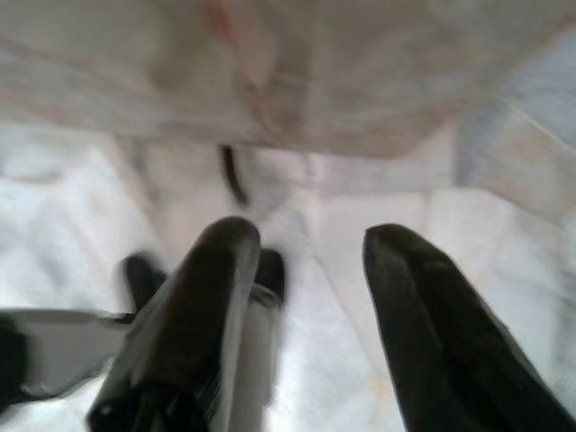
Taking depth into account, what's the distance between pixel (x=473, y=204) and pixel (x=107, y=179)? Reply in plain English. That's roughly 0.657 metres.
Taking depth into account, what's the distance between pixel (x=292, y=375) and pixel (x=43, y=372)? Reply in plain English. That's roughly 0.392 metres.
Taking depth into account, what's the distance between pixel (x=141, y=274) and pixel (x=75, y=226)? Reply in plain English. That's roughly 0.158 metres.
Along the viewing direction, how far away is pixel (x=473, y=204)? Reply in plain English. Close to 0.639 metres.
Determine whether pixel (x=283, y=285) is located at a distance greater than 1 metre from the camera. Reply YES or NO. NO.
